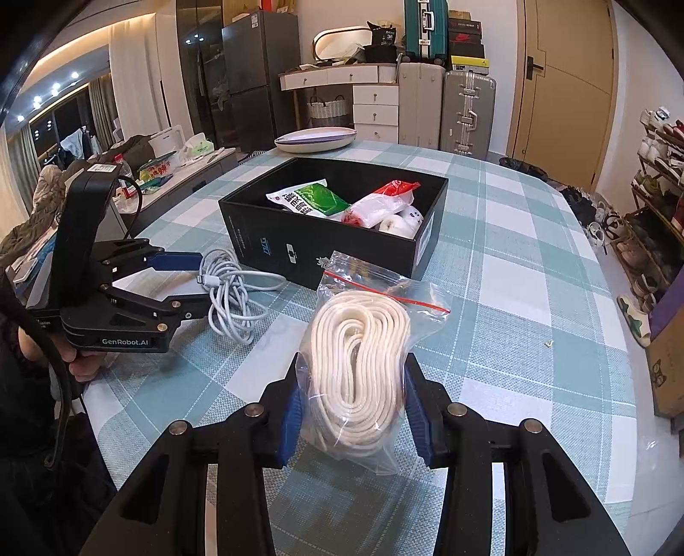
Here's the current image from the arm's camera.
Operator: If you measured from the camera, would the point at (380, 350) or the red-and-white bag at (381, 205) be closer? Answer in a sentence.
Robot: For the point at (380, 350) versus the red-and-white bag at (381, 205), closer to the camera is the point at (380, 350).
Operator: The box at (325, 248) is less than 40cm from camera, true?
Robot: yep
Operator: What distance is there between the box at (325, 248) and the point at (194, 362)? Answer in cm. Answer in a sentence.
Robot: The 3D distance between the box at (325, 248) and the point at (194, 362) comes to 13.7cm.
Operator: what is distance between the green-and-white packet at (308, 201) and the point at (517, 412)
Answer in cm. Answer in a sentence.
Robot: The 3D distance between the green-and-white packet at (308, 201) and the point at (517, 412) comes to 24.9cm.
Operator: distance from camera to the green-and-white packet at (308, 201)? Answer in cm. Answer in a sentence.
Robot: Seen from the camera, the green-and-white packet at (308, 201) lies at a depth of 23.7cm.
Operator: Depth ordering question: the point at (386, 79) in front of the point at (249, 146) relative to the camera?
Robot: yep
Operator: Depth check: which is nearer the camera, the point at (517, 412) or the point at (370, 424)? Answer in a sentence.
Robot: Looking at the point at (517, 412) and the point at (370, 424), the camera sits closer to the point at (370, 424).
Operator: Estimate the real-world distance between the red-and-white bag at (381, 205) and the point at (249, 146). Answer in cm. Answer in a sentence.
Robot: Measured point to point, the red-and-white bag at (381, 205) and the point at (249, 146) are 255.4cm apart.
